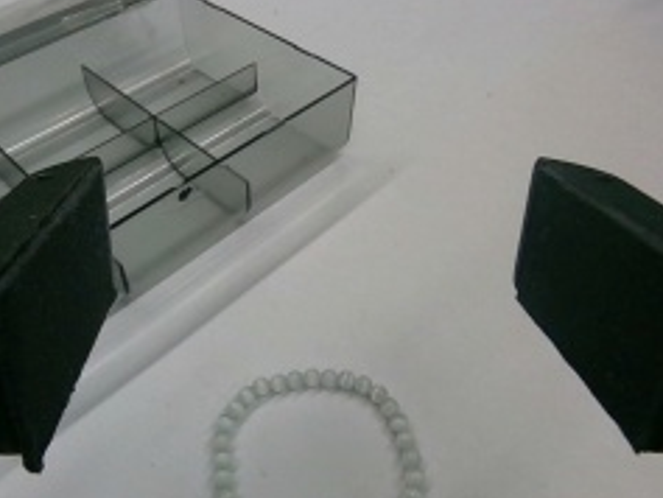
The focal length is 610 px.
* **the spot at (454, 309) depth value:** 0.230 m
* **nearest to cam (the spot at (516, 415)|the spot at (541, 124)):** the spot at (516, 415)
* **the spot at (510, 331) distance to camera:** 0.225 m
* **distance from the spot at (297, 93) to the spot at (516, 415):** 0.162 m
